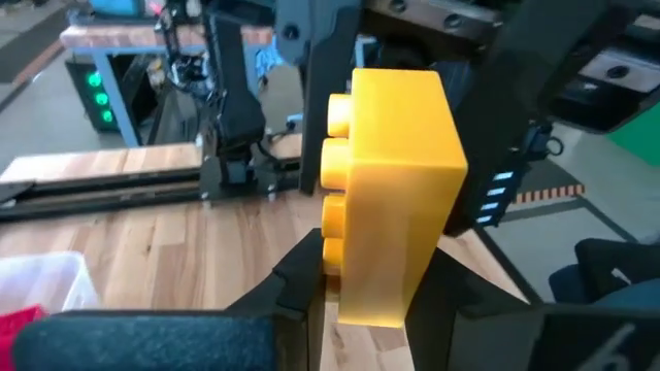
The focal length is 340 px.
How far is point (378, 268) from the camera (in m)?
0.08
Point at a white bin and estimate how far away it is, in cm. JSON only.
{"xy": [44, 278], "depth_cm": 39.6}
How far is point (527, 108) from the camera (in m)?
0.10
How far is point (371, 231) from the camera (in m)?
0.07
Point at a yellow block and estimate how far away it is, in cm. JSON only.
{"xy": [393, 161], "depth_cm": 6.0}
